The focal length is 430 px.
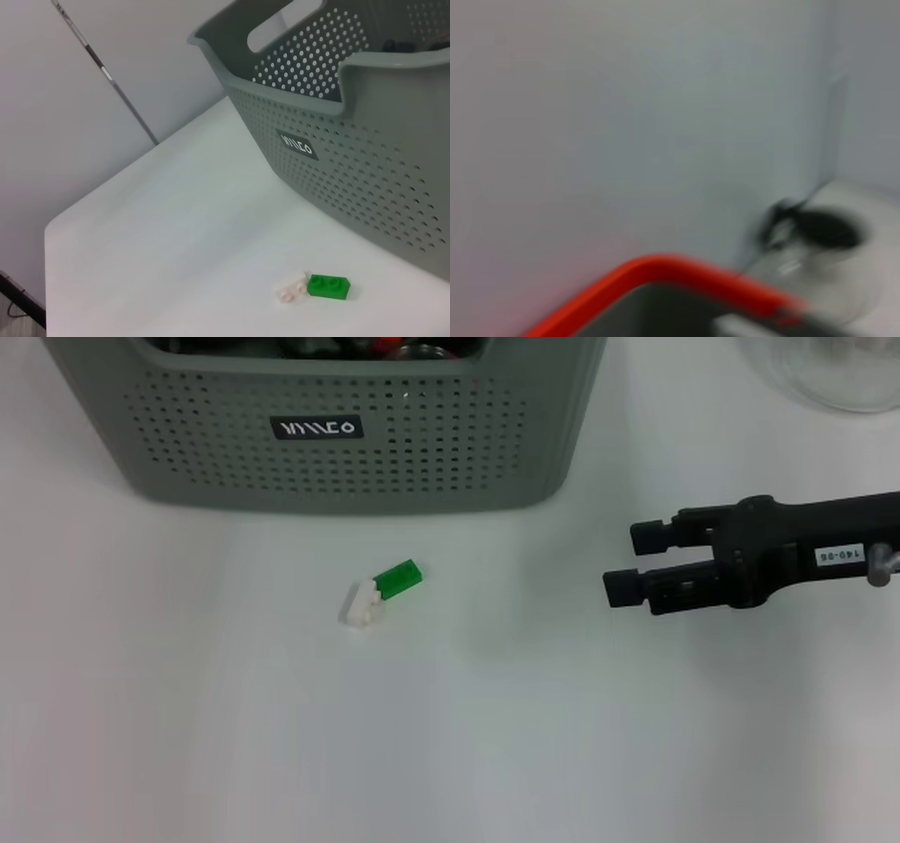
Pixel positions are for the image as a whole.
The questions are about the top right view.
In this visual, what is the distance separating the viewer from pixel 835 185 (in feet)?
2.72

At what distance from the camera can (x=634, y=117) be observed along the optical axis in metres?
0.36

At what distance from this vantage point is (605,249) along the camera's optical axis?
1.215 feet

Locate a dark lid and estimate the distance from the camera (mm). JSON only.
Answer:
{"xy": [815, 239], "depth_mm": 523}

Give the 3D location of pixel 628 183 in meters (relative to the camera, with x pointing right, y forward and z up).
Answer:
(-0.036, 0.373, -0.011)

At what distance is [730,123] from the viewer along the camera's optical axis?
0.51 metres

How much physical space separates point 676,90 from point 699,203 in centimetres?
14.7

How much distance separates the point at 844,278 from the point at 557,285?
1.410 feet

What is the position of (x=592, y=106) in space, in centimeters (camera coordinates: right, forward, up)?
(-5.8, 31.7, 4.8)

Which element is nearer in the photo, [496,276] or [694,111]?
[496,276]

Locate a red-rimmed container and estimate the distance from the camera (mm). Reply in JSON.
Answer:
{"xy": [662, 270], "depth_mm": 353}

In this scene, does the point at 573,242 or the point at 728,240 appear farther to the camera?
the point at 728,240

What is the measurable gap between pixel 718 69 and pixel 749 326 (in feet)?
0.84

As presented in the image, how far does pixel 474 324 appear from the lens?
0.29 m

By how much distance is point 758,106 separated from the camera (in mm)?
539

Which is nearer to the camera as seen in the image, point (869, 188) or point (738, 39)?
point (738, 39)

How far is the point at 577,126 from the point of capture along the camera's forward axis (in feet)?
1.02

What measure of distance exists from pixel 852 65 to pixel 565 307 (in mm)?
612

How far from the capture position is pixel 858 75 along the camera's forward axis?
71.5 centimetres
